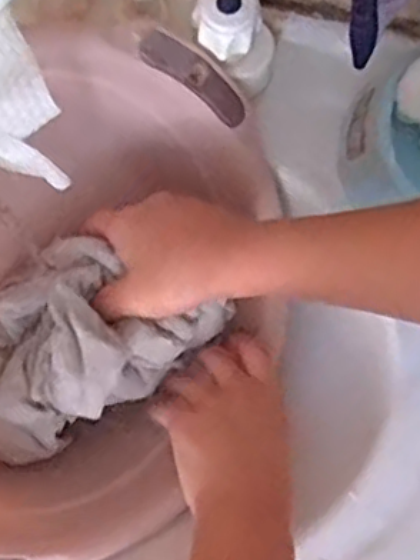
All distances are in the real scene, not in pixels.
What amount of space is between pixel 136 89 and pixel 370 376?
227 millimetres

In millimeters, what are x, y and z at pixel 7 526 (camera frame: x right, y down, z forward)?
(-118, 144, 471)

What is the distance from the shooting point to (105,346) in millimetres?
470

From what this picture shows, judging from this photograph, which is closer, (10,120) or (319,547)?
(10,120)

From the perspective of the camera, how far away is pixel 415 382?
0.514 meters

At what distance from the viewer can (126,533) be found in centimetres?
49.6

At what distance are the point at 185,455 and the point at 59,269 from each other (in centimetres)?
14.0

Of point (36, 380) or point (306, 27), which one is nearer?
point (36, 380)

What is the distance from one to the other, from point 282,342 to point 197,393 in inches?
2.54

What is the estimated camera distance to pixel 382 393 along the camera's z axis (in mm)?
515

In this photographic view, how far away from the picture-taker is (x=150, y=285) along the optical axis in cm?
46.8

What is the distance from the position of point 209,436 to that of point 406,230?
17.3 centimetres

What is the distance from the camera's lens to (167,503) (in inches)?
20.09

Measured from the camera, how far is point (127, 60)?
1.480ft

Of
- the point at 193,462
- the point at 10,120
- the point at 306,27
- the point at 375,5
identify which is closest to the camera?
the point at 10,120

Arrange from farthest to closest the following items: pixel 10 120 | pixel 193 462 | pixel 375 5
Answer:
1. pixel 193 462
2. pixel 375 5
3. pixel 10 120

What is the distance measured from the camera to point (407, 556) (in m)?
0.496

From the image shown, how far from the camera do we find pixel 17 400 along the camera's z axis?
18.99 inches

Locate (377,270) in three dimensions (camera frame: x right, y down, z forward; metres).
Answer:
(0.076, -0.004, 0.381)

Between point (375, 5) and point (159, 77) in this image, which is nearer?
point (375, 5)

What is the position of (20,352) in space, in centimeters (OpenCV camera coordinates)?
(-11.6, 4.4, 49.9)

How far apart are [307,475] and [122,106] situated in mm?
253

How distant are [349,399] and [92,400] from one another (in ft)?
0.526
